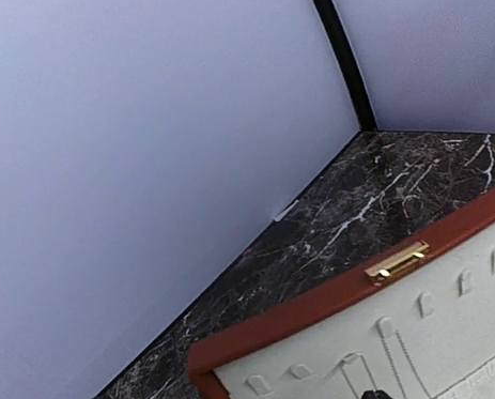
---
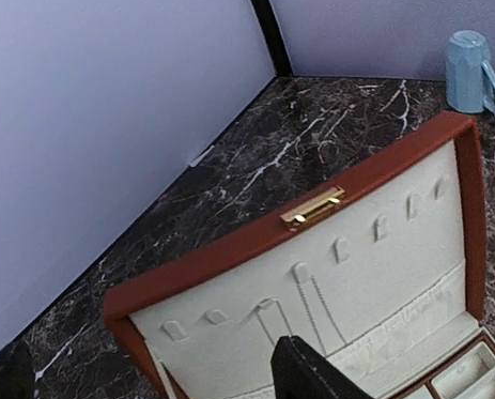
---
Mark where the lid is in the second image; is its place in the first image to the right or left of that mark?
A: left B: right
B
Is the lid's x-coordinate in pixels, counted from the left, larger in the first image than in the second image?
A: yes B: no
A
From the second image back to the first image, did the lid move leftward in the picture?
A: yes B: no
B
